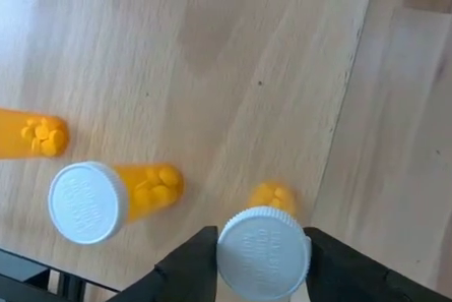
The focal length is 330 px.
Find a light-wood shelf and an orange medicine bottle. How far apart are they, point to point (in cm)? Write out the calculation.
Light-wood shelf: at (212, 92), depth ≈ 15.5 cm
Orange medicine bottle: at (263, 249), depth ≈ 9.3 cm
Gap in the image plane ≈ 6.5 cm
Depth gap = 15.5 - 9.3 = 6.2 cm
Straight-line distance = sqrt(gap in the image plane^2 + depth gap^2) = sqrt(6.5^2 + 6.2^2) = 9.0 cm
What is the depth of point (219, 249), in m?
0.095
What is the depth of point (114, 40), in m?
0.162
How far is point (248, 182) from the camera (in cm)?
15.6
